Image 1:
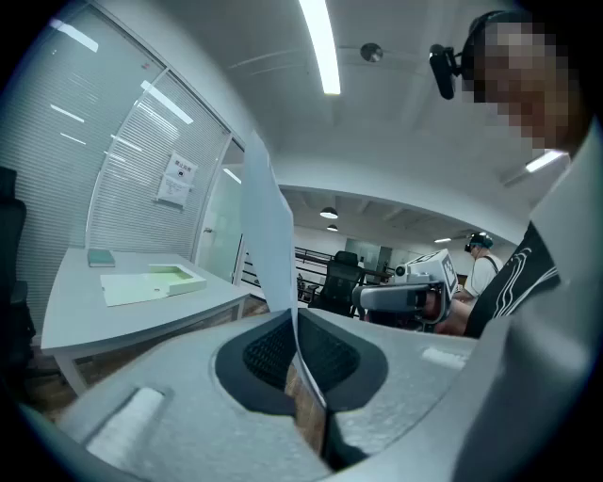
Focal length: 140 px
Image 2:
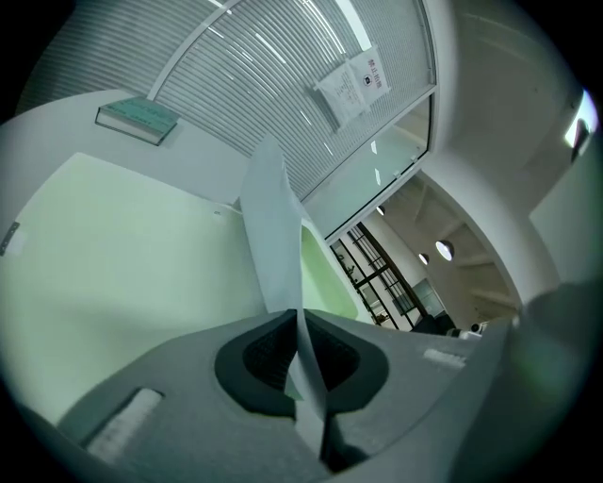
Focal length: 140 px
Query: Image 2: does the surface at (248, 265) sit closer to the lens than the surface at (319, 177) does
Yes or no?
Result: Yes.
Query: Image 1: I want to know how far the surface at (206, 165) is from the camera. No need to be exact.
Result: 1.4 m.
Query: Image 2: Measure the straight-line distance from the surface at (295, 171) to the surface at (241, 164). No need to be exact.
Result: 0.5 m.
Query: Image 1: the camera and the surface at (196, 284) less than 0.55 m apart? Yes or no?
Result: No.
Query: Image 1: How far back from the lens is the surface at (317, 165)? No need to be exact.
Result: 2.4 m.
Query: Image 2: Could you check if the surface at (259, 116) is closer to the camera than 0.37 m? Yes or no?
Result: No.
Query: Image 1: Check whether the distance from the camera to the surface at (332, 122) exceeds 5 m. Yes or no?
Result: No.
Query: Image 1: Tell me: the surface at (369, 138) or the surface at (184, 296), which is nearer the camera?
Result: The surface at (184, 296).
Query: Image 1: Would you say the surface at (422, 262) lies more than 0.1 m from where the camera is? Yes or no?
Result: Yes.
